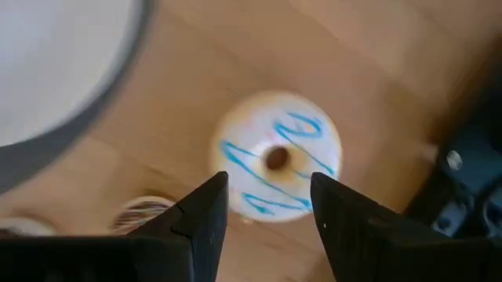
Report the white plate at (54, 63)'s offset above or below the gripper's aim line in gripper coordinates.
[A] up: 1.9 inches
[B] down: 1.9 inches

A

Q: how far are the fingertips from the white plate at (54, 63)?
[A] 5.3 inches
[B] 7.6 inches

A

